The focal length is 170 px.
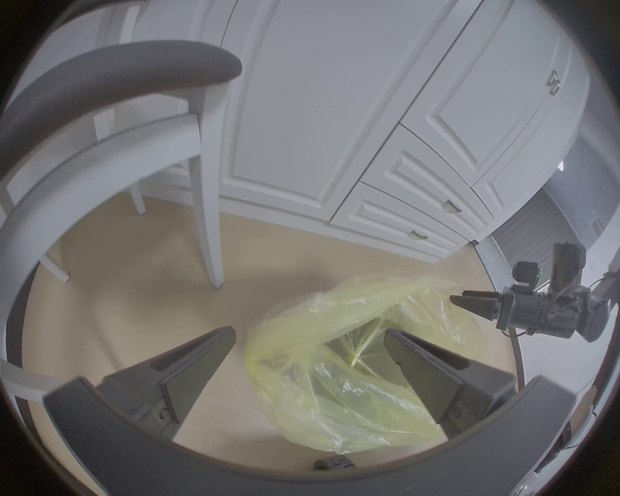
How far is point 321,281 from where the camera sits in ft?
1.725

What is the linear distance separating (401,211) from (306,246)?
0.352 meters

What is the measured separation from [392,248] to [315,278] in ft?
1.435

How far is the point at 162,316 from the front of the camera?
0.959 ft

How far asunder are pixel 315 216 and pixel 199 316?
440mm

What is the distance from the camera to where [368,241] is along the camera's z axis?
0.682m

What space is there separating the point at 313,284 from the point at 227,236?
30.4 cm

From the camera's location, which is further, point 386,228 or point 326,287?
point 386,228

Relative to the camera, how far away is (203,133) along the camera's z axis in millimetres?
114

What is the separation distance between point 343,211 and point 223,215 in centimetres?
39.9

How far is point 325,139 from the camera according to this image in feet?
1.120

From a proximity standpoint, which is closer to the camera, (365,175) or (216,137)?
(216,137)

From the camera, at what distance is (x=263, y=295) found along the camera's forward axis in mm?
429

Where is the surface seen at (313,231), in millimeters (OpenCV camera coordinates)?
(12, -64, 623)

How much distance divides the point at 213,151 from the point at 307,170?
301 millimetres

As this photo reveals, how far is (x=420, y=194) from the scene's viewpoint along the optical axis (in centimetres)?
46.0

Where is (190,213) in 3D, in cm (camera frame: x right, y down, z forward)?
(-38.7, -11.3, 46.9)

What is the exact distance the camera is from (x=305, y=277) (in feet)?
1.682

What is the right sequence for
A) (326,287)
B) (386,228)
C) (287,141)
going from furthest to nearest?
1. (386,228)
2. (326,287)
3. (287,141)

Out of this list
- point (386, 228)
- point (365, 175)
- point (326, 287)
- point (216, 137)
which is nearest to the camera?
point (216, 137)

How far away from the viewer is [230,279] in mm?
416

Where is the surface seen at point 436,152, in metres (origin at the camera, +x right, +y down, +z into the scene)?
(0.340, -0.257, 0.343)

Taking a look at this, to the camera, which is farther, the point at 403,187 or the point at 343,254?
the point at 343,254
